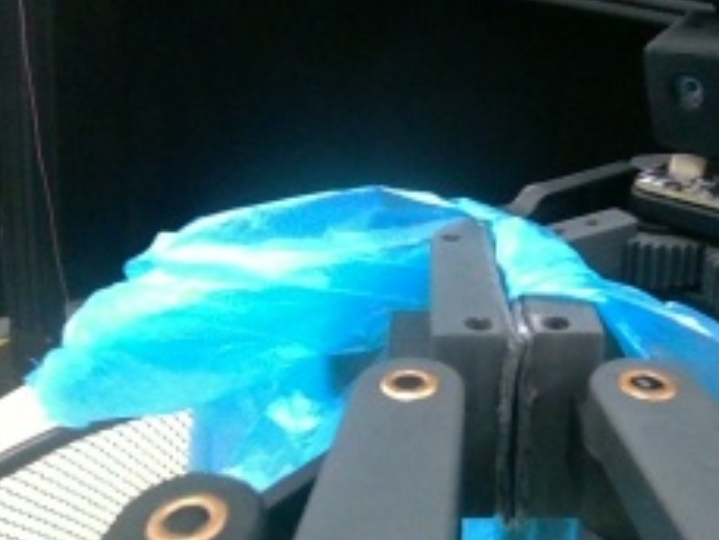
depth of the spot at (x=409, y=111)
(A) 2.7 feet
(B) 6.3 feet
(C) 4.1 feet
-> C
Looking at this photo, is the spot at (x=145, y=7) or the spot at (x=538, y=378) farther from where the picture was taken?
(A) the spot at (x=145, y=7)
(B) the spot at (x=538, y=378)
-> A
From this vantage point, how far off is the spot at (x=579, y=67)?
(A) 5.7 feet
(B) 3.5 feet
-> B
Depth reading at the spot at (x=89, y=36)?
(A) 4.9 feet
(B) 2.3 feet
-> A
Determine whether the spot at (x=211, y=415) or the spot at (x=309, y=32) is closer to the camera.
(A) the spot at (x=211, y=415)
(B) the spot at (x=309, y=32)
-> A
Find the real distance, not the image one, between the spot at (x=211, y=415) and the spot at (x=89, y=36).
(A) 5.2 feet
(B) 26.5 feet
(C) 8.9 feet
(D) 15.4 feet
-> A
Determine the distance from the spot at (x=409, y=111) to the spot at (x=309, y=32).
(A) 0.8 feet
(B) 0.5 feet
(C) 2.2 feet
(D) 1.4 feet
-> A
